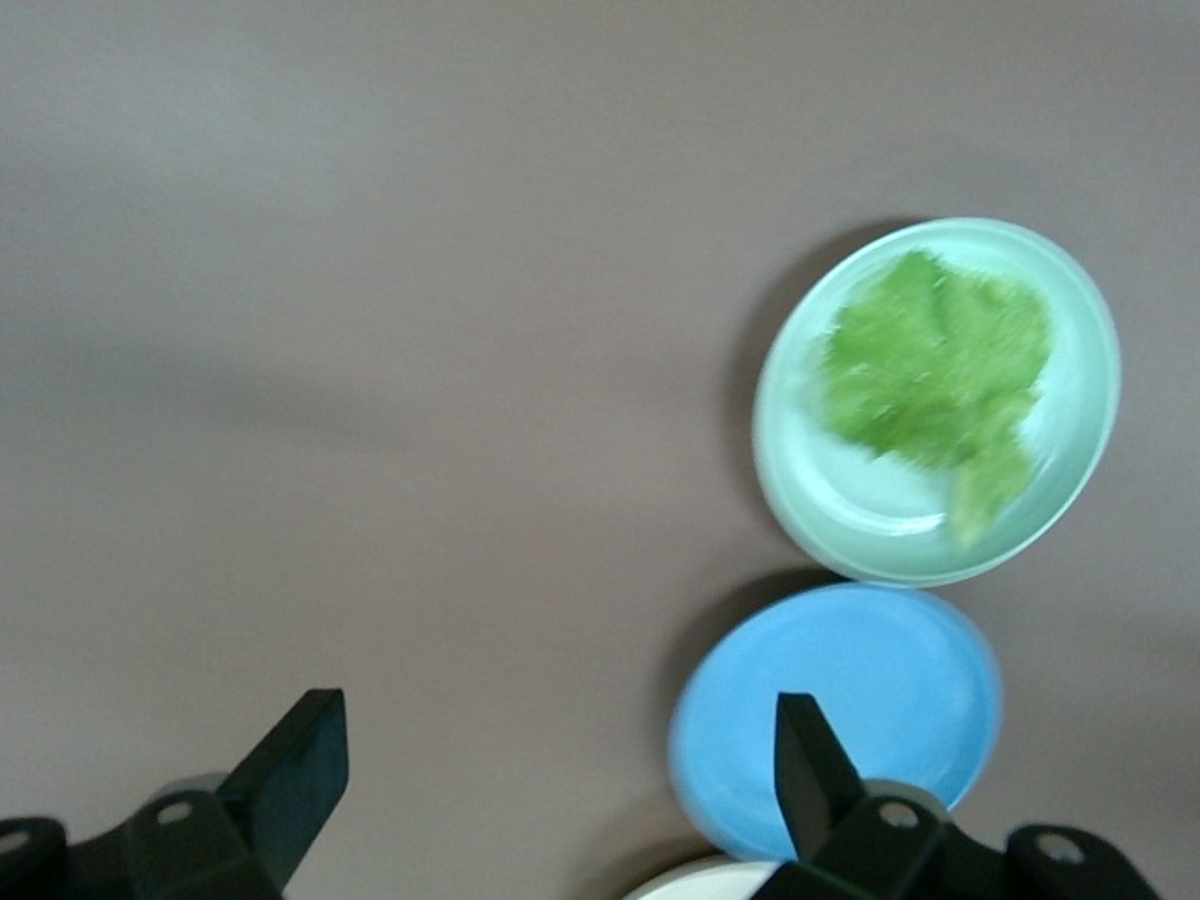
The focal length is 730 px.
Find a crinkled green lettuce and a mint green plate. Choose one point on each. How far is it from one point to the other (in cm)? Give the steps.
Crinkled green lettuce: pixel (934, 357), depth ≈ 39.0 cm
Mint green plate: pixel (865, 514), depth ≈ 41.9 cm
Gap across the image ≈ 9.1 cm
Depth gap = 41.9 - 39.0 = 2.9 cm
Distance = √(gap across the image² + depth gap²) = √(9.1² + 2.9²) = 9.6 cm
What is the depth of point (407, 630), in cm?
42.7
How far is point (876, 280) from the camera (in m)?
0.379
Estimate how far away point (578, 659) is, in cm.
44.0
